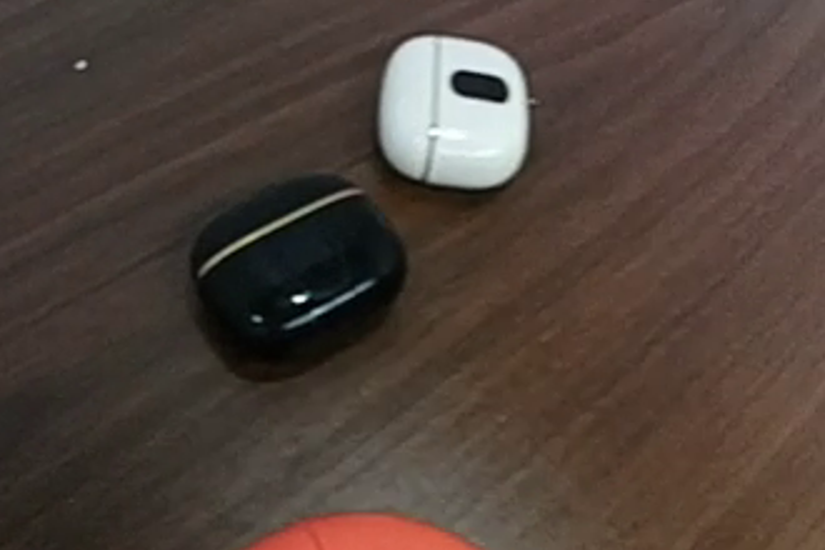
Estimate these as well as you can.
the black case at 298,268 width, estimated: 5.2 cm
